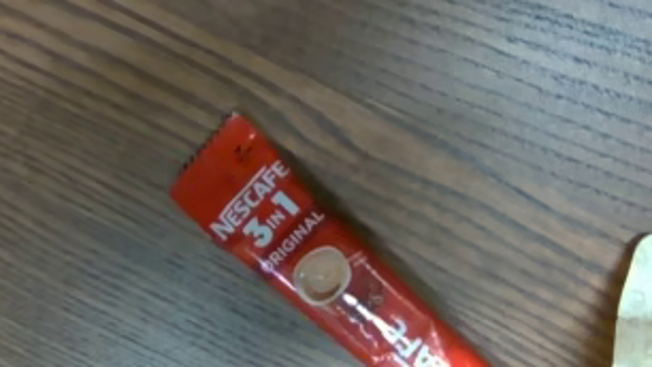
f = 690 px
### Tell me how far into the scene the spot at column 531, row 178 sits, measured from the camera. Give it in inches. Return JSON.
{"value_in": 8.3}

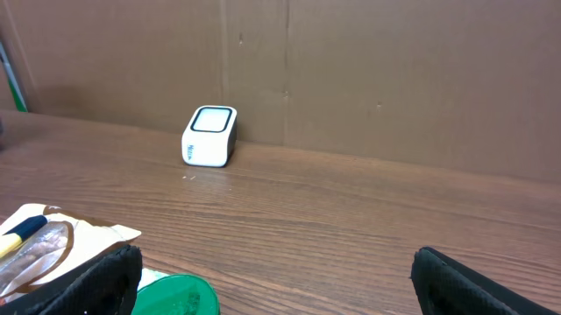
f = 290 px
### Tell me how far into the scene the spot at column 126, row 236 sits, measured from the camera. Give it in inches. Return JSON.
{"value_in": 14.4}

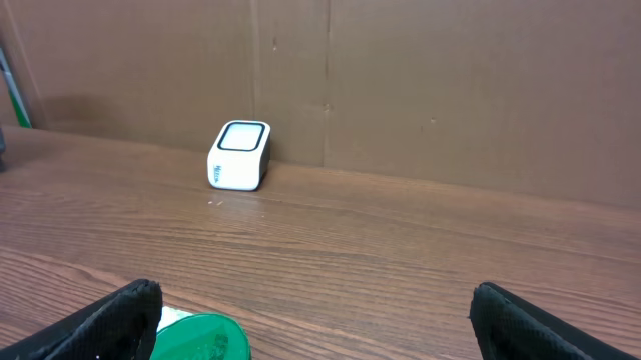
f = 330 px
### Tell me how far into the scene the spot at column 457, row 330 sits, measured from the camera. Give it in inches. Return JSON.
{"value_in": 12.0}

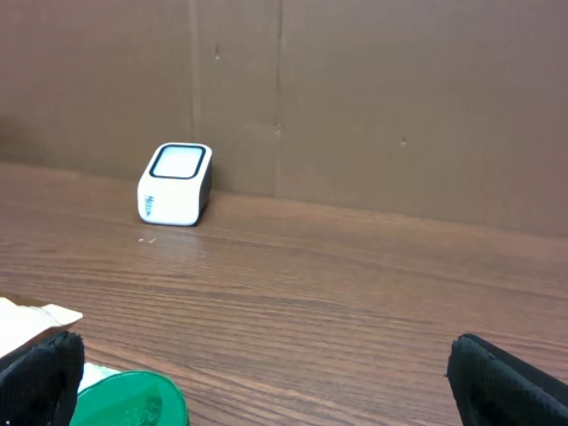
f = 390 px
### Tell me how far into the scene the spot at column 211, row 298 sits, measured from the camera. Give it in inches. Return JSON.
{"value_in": 15.8}

